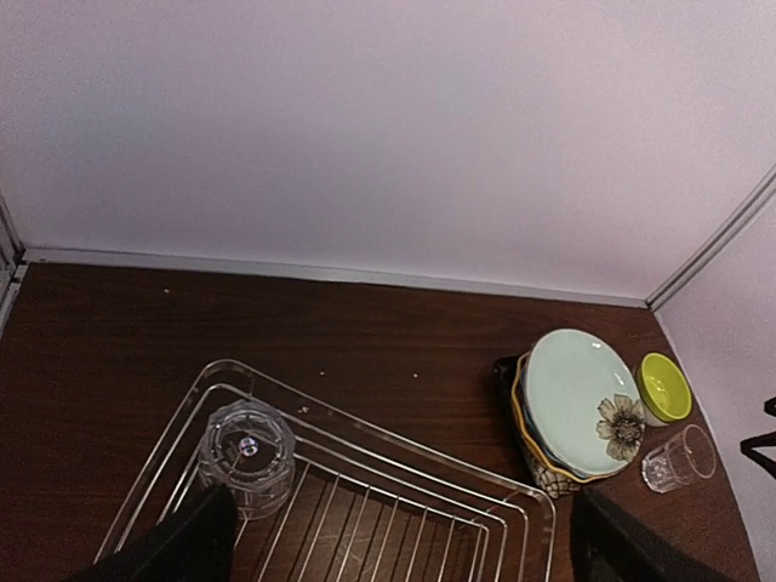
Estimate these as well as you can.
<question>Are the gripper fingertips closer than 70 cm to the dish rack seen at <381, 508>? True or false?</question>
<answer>true</answer>
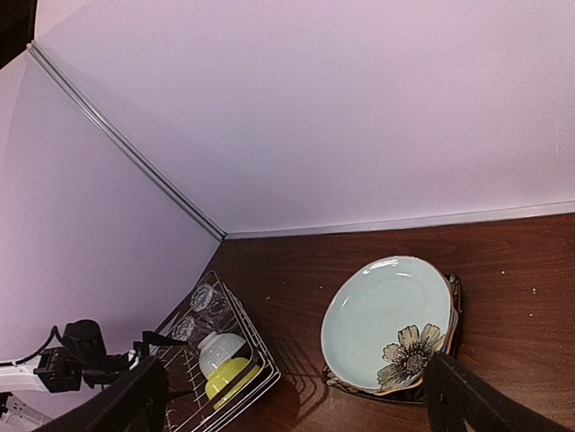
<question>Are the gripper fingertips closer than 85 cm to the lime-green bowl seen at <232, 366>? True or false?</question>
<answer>true</answer>
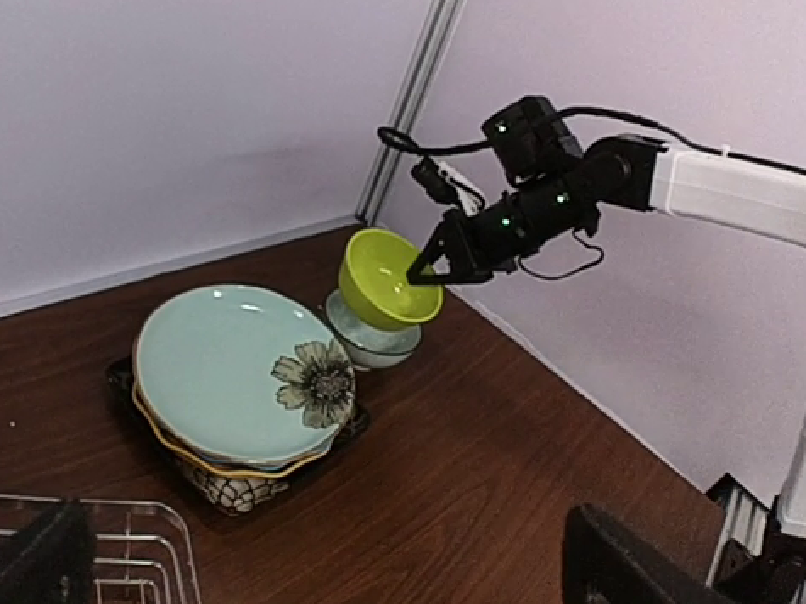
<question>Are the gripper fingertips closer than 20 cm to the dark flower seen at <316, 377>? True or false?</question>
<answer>false</answer>
